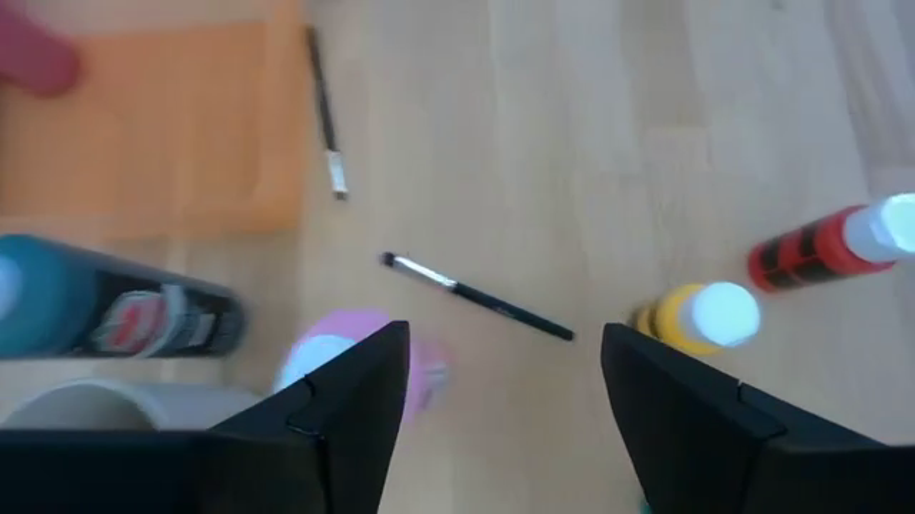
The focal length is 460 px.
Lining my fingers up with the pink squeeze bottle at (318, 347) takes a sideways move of 5.3 centimetres left.
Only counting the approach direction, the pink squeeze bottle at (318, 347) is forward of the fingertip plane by 2.4 centimetres.
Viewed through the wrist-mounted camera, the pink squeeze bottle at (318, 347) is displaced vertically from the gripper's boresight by 1.6 centimetres down.
